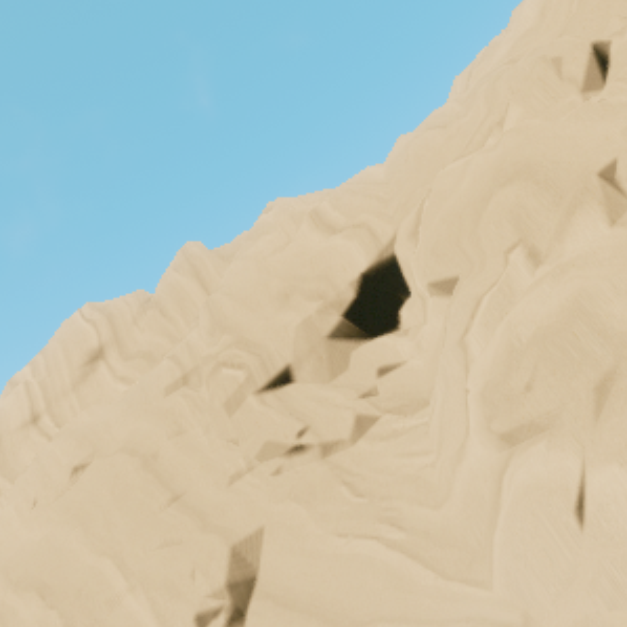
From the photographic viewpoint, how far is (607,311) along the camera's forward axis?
36.7 ft

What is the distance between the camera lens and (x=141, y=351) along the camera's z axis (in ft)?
85.9

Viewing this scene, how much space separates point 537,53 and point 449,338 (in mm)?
7272

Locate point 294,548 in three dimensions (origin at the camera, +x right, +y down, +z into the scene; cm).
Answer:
(-49, 479, 1563)

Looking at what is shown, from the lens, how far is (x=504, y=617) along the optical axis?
1132 centimetres

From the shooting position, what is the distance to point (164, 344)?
25.6 metres

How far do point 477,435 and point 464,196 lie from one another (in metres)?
5.17

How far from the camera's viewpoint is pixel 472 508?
13.2 metres

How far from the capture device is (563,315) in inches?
454

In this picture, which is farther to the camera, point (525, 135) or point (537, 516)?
point (525, 135)

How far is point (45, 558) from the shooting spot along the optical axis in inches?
677

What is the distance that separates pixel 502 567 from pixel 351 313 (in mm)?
7985

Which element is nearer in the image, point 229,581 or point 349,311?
point 229,581

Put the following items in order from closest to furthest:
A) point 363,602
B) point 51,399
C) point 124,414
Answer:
point 363,602, point 124,414, point 51,399

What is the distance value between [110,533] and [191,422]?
3753 millimetres

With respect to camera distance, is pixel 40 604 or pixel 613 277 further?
pixel 40 604

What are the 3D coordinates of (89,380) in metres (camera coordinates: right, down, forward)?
(-8.73, 2.39, 26.31)

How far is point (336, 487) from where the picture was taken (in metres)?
16.2

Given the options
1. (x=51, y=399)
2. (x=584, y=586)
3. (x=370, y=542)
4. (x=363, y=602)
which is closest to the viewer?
(x=584, y=586)

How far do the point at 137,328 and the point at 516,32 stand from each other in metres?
17.9

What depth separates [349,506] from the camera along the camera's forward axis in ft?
51.8

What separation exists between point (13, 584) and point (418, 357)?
11044 mm

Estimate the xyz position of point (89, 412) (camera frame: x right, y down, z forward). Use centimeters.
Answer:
(-752, 307, 2285)
